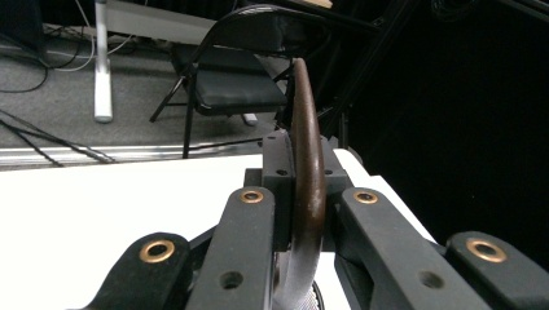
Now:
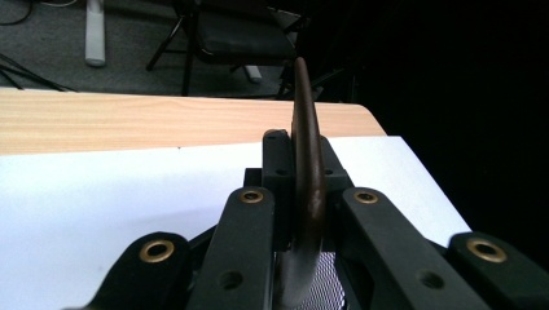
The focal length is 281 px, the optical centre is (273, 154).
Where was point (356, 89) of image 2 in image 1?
[346, 125]
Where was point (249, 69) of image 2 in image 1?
[245, 114]
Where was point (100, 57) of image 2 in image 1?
[108, 114]
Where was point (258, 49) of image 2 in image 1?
[251, 99]
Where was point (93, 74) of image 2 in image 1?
[102, 129]
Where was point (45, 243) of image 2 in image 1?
[89, 295]
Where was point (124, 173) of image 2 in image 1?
[145, 232]
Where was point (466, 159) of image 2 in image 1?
[455, 185]
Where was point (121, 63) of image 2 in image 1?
[126, 118]
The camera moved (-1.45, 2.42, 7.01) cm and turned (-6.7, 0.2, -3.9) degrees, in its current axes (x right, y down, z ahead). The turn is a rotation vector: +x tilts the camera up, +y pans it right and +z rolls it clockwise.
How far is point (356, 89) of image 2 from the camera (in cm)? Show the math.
Match in image 1: (346, 125)
Lens distortion: small
Without the rotation = (346, 125) rotated by (6.7, -0.2, 3.9) degrees = (349, 96)
Shift in x = 349 - 356 = -7 px, too small to triangulate
Depth by eye ≈ 142.1 cm
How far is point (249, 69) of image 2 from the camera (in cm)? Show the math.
Match in image 1: (245, 114)
Lens distortion: small
Without the rotation = (245, 114) rotated by (6.7, -0.2, 3.9) degrees = (247, 78)
Shift in y = 78 - 69 = 9 px, too small to triangulate
Depth by eye ≈ 150.4 cm
